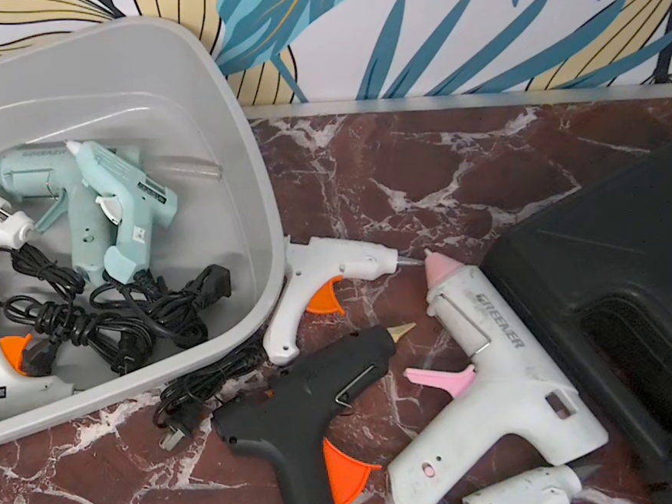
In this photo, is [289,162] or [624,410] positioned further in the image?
[289,162]

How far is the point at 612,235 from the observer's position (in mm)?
443

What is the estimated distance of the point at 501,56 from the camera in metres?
0.58

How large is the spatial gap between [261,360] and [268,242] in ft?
0.31

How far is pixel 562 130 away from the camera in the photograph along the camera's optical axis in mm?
572

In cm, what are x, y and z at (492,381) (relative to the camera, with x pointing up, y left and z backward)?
(-8.8, -10.2, -41.4)

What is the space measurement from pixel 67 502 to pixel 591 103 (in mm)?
572

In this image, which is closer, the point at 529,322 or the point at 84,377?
the point at 84,377

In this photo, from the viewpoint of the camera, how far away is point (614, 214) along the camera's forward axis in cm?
45.1

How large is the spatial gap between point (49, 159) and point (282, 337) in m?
0.27

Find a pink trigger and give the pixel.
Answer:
(447, 380)

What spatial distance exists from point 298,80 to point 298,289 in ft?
0.75

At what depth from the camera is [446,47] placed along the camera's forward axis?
56.1cm

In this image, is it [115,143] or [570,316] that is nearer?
[570,316]

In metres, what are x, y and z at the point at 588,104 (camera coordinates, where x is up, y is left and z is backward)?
(0.120, -0.212, -0.588)

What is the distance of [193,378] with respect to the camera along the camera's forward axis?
389mm

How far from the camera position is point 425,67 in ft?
1.88

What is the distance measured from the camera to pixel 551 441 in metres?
0.40
